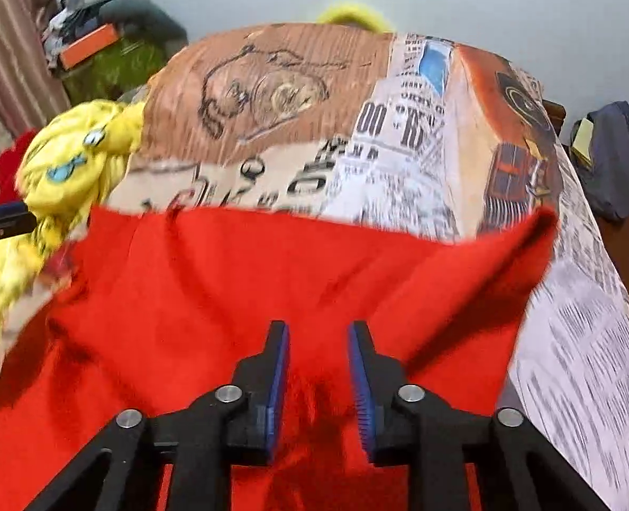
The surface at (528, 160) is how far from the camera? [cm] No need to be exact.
37
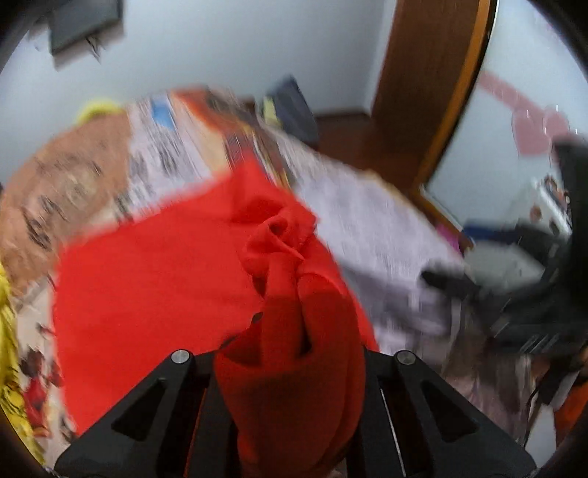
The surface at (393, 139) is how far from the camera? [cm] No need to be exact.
165
